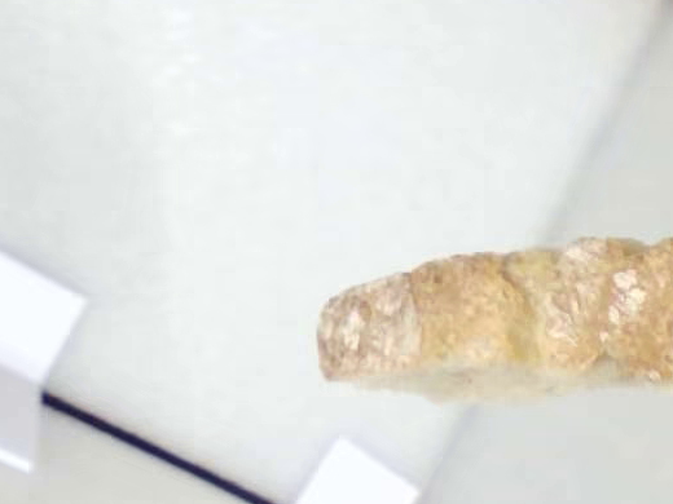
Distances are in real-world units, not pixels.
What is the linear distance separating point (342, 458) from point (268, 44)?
0.936 feet

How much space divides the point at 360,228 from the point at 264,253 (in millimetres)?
74

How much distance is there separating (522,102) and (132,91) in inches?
11.58

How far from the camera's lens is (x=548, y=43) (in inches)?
28.39

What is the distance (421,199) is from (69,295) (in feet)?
0.850

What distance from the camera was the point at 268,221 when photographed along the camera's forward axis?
620 mm

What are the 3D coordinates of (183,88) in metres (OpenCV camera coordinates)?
(-0.092, -0.099, 0.578)

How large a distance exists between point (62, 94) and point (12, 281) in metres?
0.111

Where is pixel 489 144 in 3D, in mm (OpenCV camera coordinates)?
(107, -75, 707)

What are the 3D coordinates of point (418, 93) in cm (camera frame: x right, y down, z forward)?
(5.4, -10.6, 66.9)

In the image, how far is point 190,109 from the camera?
0.582 metres

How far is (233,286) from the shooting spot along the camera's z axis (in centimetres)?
61.3

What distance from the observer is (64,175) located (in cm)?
54.4

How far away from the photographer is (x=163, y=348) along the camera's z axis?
1.942 feet

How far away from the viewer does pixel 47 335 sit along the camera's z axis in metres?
0.550

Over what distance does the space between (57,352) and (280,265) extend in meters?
0.158

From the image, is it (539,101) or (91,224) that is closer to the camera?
(91,224)

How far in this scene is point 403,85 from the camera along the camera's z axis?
661 mm

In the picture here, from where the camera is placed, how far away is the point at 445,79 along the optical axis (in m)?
0.678
